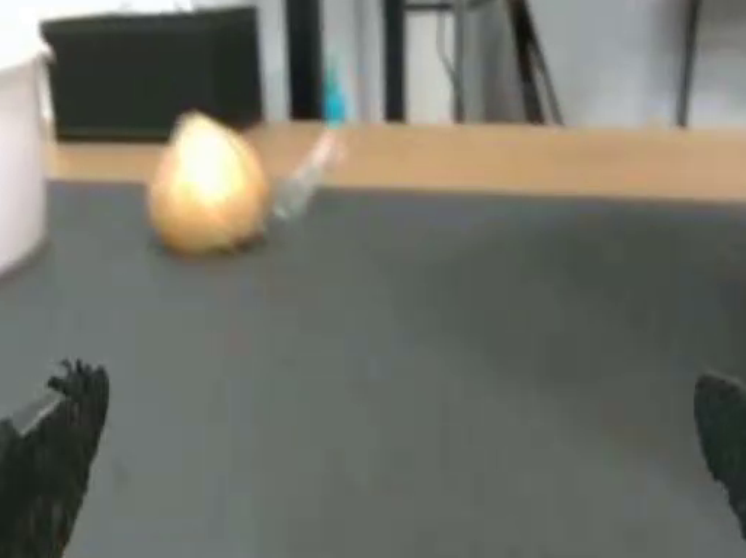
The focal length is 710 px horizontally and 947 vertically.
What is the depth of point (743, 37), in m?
2.566
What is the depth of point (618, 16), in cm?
273.2
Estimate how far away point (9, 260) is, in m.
0.440
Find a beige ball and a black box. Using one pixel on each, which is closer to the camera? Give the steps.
Beige ball: pixel (211, 189), depth ≈ 43.2 cm
Black box: pixel (128, 73), depth ≈ 73.3 cm
Comparison: 43.2 < 73.3
Closer to the camera: beige ball
